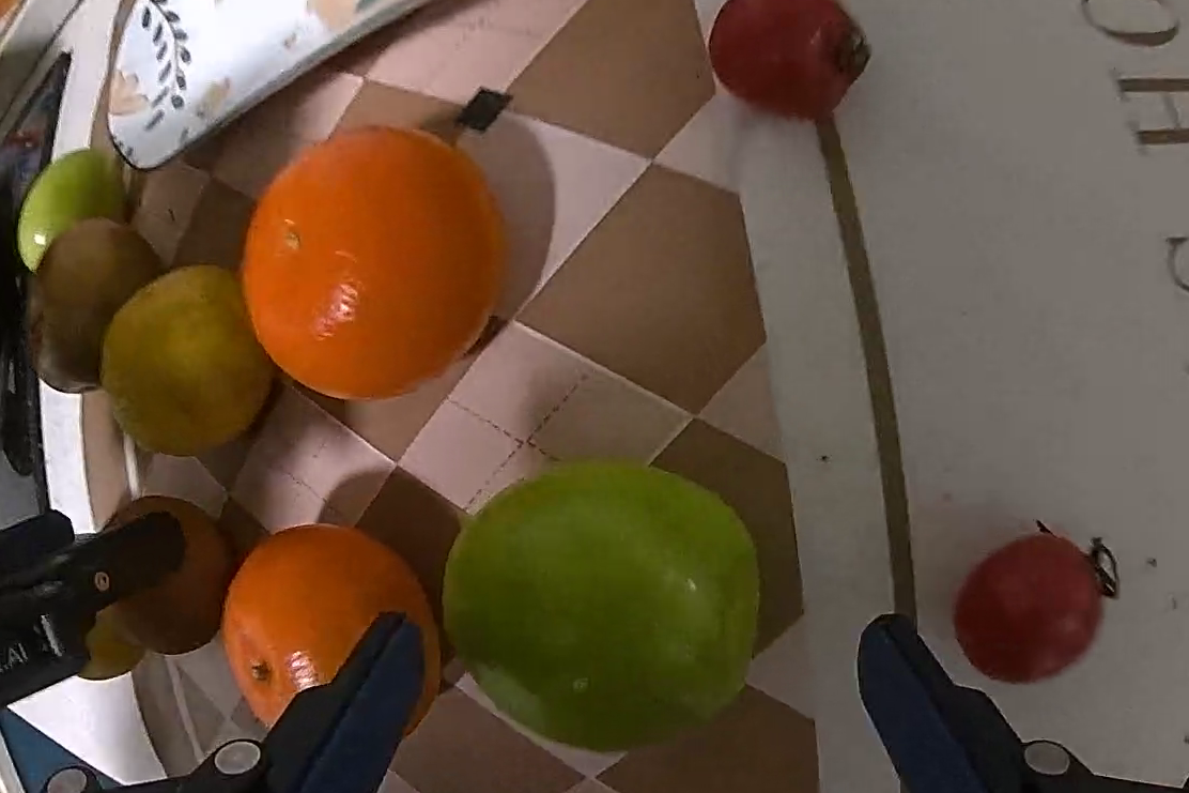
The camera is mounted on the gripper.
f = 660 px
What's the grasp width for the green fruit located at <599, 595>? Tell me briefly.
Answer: Roughly 56 mm.
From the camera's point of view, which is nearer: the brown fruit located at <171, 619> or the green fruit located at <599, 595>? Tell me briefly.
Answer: It's the green fruit.
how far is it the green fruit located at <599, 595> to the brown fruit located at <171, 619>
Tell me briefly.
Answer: Approximately 160 mm.
